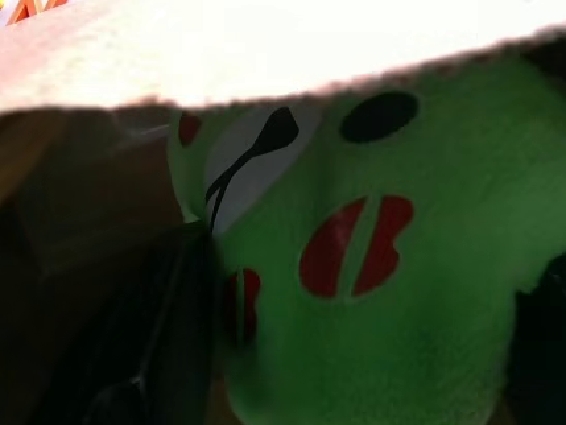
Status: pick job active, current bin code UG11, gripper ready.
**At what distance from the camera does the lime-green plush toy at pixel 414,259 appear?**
0.075m

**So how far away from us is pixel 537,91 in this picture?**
0.074m

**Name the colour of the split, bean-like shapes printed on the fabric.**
Dark red

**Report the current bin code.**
UG11

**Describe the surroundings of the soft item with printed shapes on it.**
It is in a dark, cluttered space with shadowy black and brown shapes around it.

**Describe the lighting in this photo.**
The top edge is brightly lit and washed out, while most of the rest is dim and shadowy.

